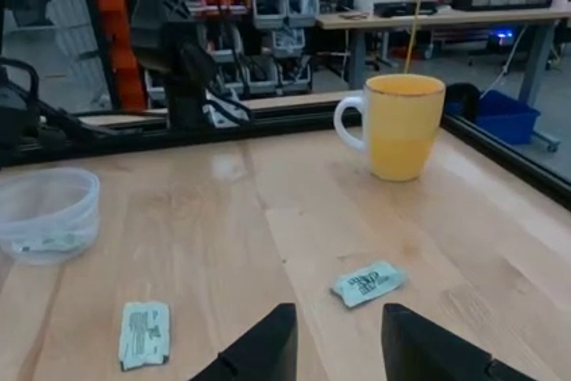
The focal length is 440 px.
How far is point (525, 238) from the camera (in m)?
0.397
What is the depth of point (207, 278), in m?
0.360
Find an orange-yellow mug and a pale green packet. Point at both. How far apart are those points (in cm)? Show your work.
Orange-yellow mug: at (398, 103), depth ≈ 43.8 cm
Pale green packet: at (361, 285), depth ≈ 34.4 cm
Gap in the image plane ≈ 18.2 cm
Depth gap = 43.8 - 34.4 = 9.4 cm
Straight-line distance = √(gap in the image plane² + depth gap²) = √(18.2² + 9.4²) = 20.5 cm
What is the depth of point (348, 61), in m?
2.372
